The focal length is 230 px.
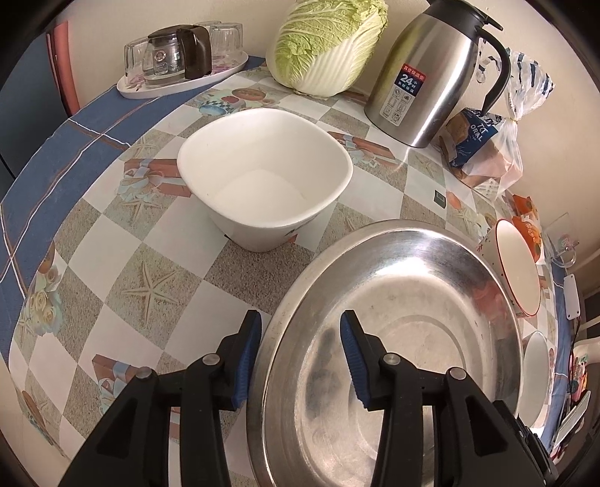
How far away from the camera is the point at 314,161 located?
172 mm

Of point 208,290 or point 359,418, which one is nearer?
point 359,418

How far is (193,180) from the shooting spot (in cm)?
12.2

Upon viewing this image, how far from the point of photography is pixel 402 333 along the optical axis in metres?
0.14

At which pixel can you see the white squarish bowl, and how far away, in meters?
(264,184), 0.203 meters

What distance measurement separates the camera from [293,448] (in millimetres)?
93

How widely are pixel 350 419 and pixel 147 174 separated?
0.887ft

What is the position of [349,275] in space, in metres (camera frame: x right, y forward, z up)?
(0.031, 0.138, -0.011)

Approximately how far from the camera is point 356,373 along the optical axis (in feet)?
0.28

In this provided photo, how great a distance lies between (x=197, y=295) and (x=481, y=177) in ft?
1.32

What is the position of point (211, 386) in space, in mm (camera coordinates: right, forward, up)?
(-30, 65, -44)

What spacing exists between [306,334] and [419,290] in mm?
96

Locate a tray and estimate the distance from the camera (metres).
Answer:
(180, 81), 0.255 metres

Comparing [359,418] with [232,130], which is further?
[232,130]

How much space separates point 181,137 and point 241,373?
254 mm

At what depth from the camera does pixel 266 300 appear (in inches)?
6.38

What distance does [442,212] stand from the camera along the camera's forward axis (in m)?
0.24

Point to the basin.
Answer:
[405,337]

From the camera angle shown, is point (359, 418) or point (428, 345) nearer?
point (359, 418)

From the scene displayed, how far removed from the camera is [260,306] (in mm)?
159
